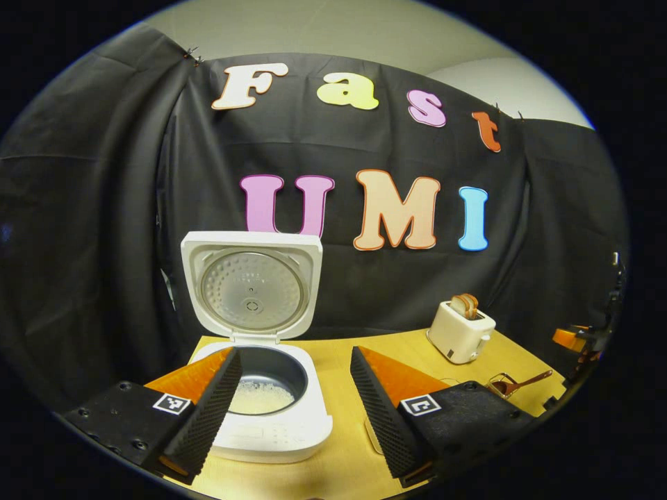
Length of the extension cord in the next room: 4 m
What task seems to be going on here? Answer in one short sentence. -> A gripper seems to be working at an open rice cooker.
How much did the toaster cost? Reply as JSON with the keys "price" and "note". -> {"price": null, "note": "The photo can't show what it cost."}
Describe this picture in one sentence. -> A fisheye view shows two gripper fingers in front of kitchen appliances on a light wooden table, with colourful letters on a black curtain behind.
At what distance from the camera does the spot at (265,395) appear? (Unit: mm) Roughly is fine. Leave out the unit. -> 347
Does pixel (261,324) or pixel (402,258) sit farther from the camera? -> pixel (402,258)
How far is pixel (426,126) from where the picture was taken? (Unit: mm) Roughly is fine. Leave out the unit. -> 670
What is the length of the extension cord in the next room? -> 4 m
